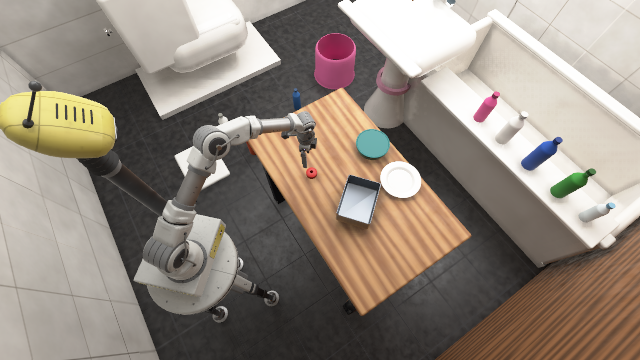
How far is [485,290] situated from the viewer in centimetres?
204.8

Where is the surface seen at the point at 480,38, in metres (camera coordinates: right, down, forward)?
(1.232, -1.086, 2.444)

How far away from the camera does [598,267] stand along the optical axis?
1.518m

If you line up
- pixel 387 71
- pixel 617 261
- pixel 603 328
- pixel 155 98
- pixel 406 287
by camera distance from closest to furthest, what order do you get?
1. pixel 603 328
2. pixel 617 261
3. pixel 406 287
4. pixel 387 71
5. pixel 155 98

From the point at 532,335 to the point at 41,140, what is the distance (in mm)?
1731

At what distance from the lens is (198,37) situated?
7.650 ft

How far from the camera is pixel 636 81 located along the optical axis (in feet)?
6.498

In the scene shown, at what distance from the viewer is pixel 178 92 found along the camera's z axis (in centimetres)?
269.2

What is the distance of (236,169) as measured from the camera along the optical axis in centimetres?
243.2

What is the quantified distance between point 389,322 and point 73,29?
300.6 centimetres

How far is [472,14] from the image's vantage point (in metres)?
2.712

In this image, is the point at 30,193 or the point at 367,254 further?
the point at 30,193

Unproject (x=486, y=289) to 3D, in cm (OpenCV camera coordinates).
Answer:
(107.3, 70.6, 205.1)

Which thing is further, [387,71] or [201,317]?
[387,71]

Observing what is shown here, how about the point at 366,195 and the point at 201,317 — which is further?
the point at 201,317

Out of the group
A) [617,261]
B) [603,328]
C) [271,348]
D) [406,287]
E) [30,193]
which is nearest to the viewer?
[603,328]

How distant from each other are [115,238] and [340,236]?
1720mm

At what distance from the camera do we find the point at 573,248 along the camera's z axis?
1.781m

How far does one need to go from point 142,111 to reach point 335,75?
1.643m

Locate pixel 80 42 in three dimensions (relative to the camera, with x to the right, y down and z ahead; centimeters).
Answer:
(-181.9, -104.4, 241.8)

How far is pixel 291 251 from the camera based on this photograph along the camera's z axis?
216.1cm

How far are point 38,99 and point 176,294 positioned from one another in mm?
769

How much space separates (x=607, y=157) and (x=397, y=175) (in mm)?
1695
